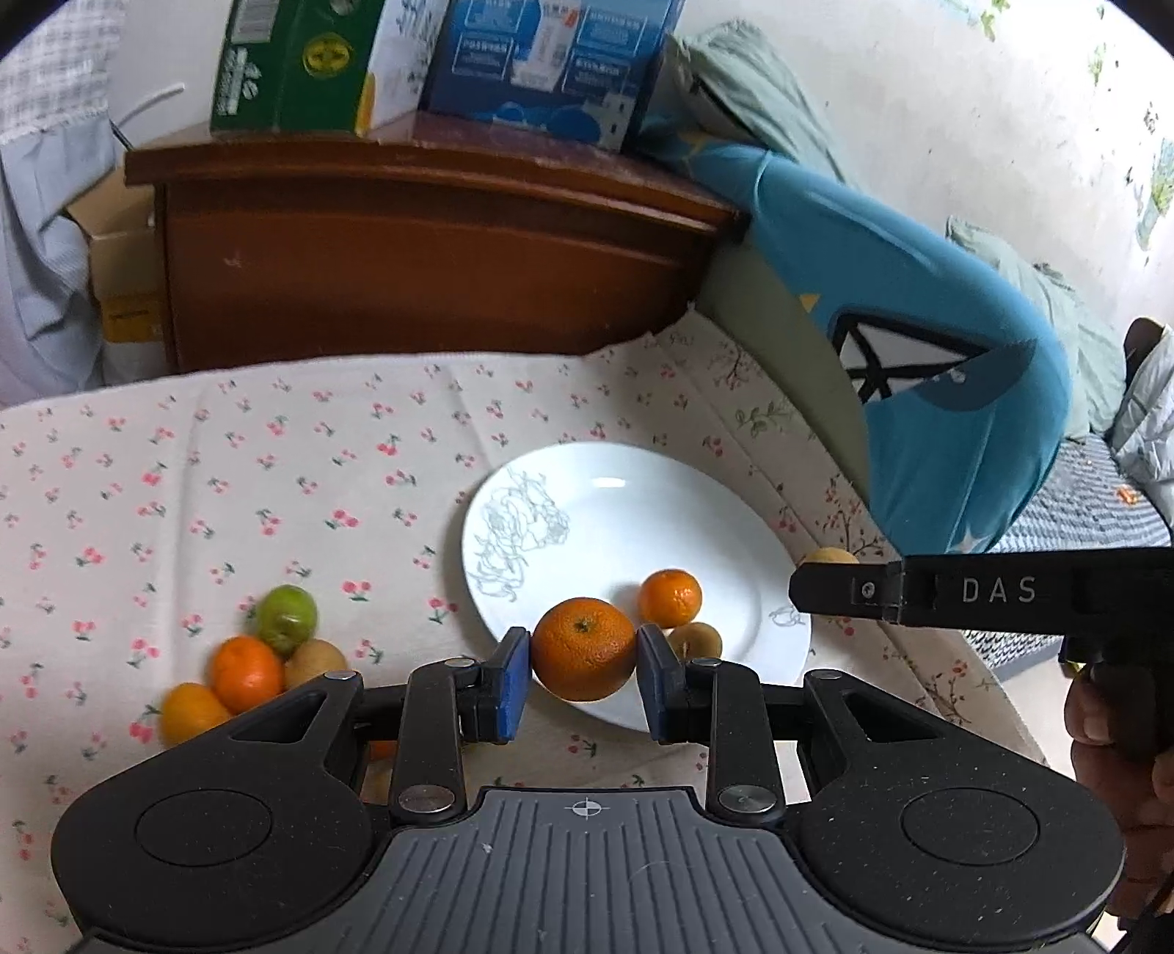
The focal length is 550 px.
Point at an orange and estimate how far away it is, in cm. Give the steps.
Pixel: (585, 643)
Edges: (583, 597), (583, 701)
Apparent size = 701 - 597 = 104 px
Physical size ~ 2.9 cm
Depth = focal length * physical size / apparent size = 550 * 2.9 / 104 = 15.3 cm
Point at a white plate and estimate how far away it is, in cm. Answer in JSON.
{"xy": [569, 521], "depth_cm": 32.4}
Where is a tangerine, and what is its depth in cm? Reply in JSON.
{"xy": [189, 710], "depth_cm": 15.7}
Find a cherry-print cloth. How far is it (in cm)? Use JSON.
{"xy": [152, 508], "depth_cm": 23.6}
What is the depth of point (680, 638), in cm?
25.8
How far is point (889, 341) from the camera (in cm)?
28.0
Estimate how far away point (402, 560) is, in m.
0.274
